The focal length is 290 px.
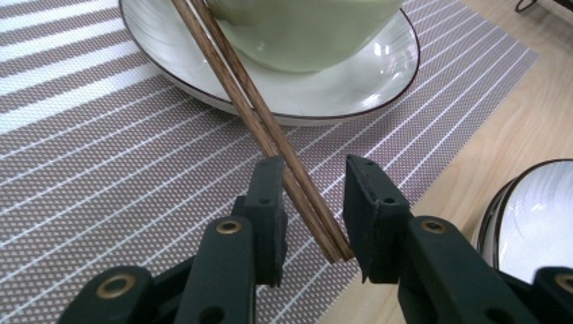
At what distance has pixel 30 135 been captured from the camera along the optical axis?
13.4 centimetres

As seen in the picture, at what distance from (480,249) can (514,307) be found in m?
0.082

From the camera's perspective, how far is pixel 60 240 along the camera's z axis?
4.51 inches

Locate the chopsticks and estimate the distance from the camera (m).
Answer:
(270, 127), 0.103 m

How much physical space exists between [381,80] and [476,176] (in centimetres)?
8.6

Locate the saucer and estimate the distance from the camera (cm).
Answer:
(352, 74), 19.5 cm

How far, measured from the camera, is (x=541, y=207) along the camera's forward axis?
0.155m

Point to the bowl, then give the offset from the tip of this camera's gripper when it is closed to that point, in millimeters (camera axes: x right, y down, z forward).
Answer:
[304,26], offset (-2, -68, 16)

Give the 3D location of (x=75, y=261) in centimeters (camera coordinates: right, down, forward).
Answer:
(-8.2, 3.8, 11.2)

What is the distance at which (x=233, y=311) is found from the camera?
1.92 inches

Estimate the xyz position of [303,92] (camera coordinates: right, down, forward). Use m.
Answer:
(0.010, -0.042, 0.178)

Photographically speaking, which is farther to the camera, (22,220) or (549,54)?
(549,54)

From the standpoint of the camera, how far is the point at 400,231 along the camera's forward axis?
7.3 cm

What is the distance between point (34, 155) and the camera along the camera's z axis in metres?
0.129

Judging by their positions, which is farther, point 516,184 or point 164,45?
point 164,45

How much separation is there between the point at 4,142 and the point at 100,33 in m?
0.085

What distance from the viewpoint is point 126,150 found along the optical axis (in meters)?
0.140

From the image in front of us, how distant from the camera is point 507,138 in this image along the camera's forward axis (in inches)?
8.36

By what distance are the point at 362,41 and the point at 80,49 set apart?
0.158 metres
